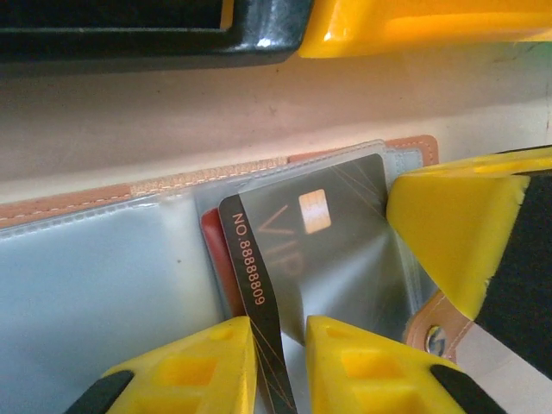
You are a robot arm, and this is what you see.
I want to know how far the red card at [225, 266] is from the dark grey credit card at [319, 250]. approximately 28 mm
Is the point at [53, 135] at a shallower depth than the dark grey credit card at [319, 250]? Return a boolean. true
Is the card holder at [78, 207] at less than 200 mm from the camera? Return a boolean. true
Distance of the red card at [225, 266] from the lens? approximately 89 mm
How far into the scene is the point at [7, 310], counting from the camera? approximately 73 mm
I'd like the distance from the camera to the point at [497, 196]. approximately 71 mm
The point at [237, 317] and the card holder at [78, 207]: distance? approximately 47 mm
Distance, the point at [497, 196] to the point at [53, 135]? approximately 97 mm
